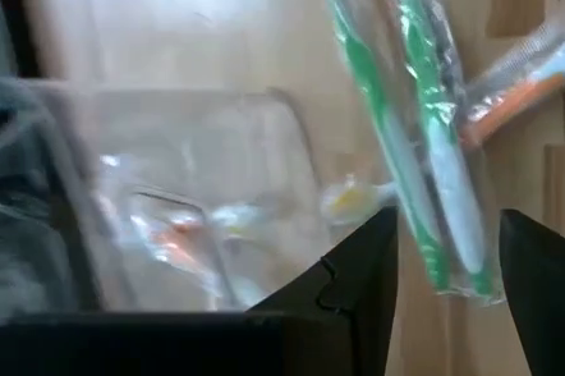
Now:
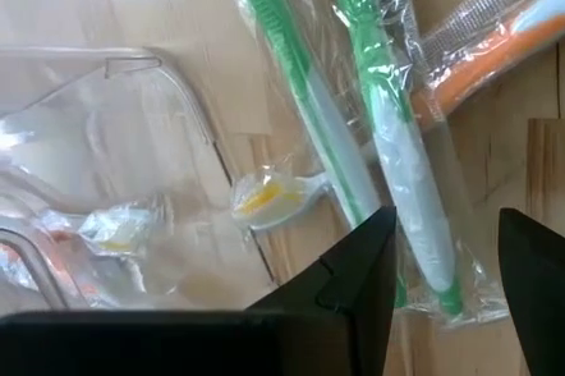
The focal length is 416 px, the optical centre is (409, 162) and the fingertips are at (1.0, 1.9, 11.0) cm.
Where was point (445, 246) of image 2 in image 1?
[478, 238]
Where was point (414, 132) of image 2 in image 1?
[458, 152]
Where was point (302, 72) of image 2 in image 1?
[381, 108]
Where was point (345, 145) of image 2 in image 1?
[409, 161]
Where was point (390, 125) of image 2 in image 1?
[441, 147]
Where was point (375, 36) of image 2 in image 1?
[433, 84]
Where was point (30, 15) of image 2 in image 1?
[191, 65]
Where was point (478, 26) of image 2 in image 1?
[507, 78]
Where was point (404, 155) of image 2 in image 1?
[450, 169]
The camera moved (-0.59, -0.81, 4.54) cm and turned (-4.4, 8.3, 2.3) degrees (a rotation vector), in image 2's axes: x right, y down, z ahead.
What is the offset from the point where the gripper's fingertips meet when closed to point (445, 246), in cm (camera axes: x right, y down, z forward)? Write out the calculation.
Same point in image 1: (478, 238)
Lens distortion: small
Without the rotation = (478, 238) rotated by (4.4, -8.3, -2.3) degrees = (419, 203)
Shift in y = 203 − 246 = -43 px
Pixels from centre = 203 − 162 = 41 px
Depth = (focal length × move down − pixels from centre × move ahead) / shift = (416 × (-0.81) − 41 × 4.54) / (-43) = (-336.96 − 186.14) / (-43) = -523.1 / (-43) = 12.2 cm
Right of the camera = (x − centre x) × depth / focal length = (445 − 409) × 12.2 / 416 = 1.1 cm
Down from the camera = (y − centre y) × depth / focal length = (246 − 162) × 12.2 / 416 = 2.5 cm
Offset = (right, down, depth) − fingertips = (1.1, 2.5, 12.2) − (1.0, 1.9, 11.0) = (0.1, 0.6, 1.2) cm
Between the fingers? maybe
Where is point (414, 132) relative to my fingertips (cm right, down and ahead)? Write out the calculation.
Same point in image 1: (458, 152)
Lens distortion: small
Without the rotation = (458, 152) rotated by (4.4, -8.3, -2.3) degrees = (397, 119)
Shift in x = 397 − 414 = -17 px
Pixels from centre = 397 − 409 = -12 px
Depth = (focal length × move right − pixels from centre × move ahead) / shift = (416 × (-0.59) − (-12) × 4.54) / (-17) = (-245.44 − (-54.48)) / (-17) = -190.96 / (-17) = 11.2 cm
Right of the camera = (x − centre x) × depth / focal length = (414 − 409) × 11.2 / 416 = 0.1 cm
Down from the camera = (y − centre y) × depth / focal length = (132 − 162) × 11.2 / 416 = -0.8 cm
Offset = (right, down, depth) − fingertips = (0.1, -0.8, 11.2) − (1.0, 1.9, 11.0) = (-0.9, -2.7, 0.2) cm
Between the fingers? no
